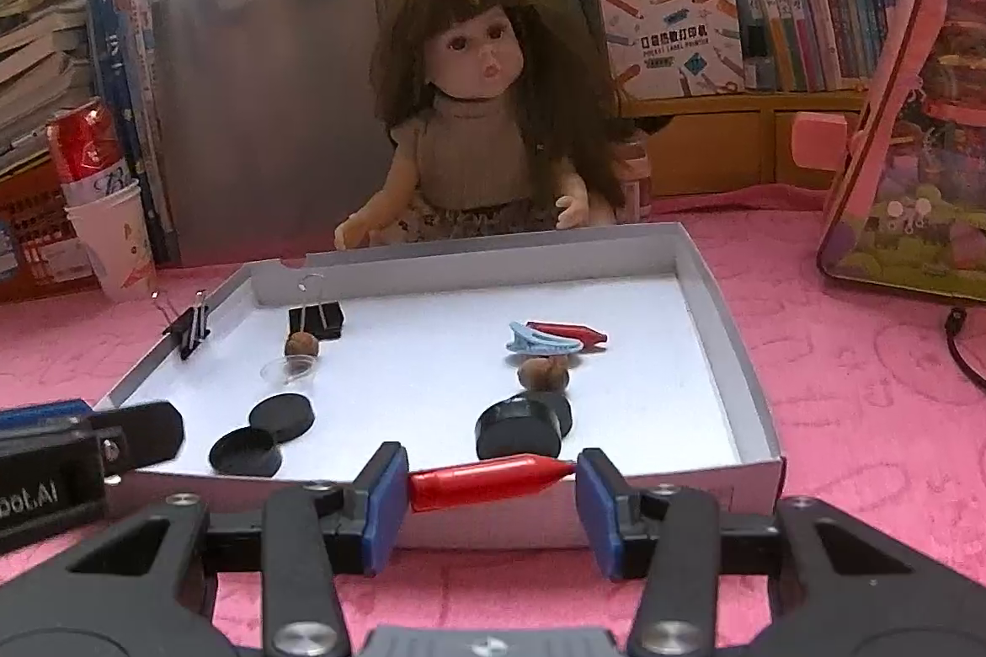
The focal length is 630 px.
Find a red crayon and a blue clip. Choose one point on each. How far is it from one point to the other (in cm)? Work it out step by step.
Red crayon: at (519, 476), depth ≈ 14.5 cm
Blue clip: at (529, 343), depth ≈ 32.2 cm
Offset in the image plane ≈ 2.5 cm
Depth offset = 32.2 - 14.5 = 17.7 cm
Total distance = √(offset in the image plane² + depth offset²) = √(2.5² + 17.7²) = 17.9 cm
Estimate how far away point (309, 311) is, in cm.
38.0
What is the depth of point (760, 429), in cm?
21.3
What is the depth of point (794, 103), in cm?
47.4
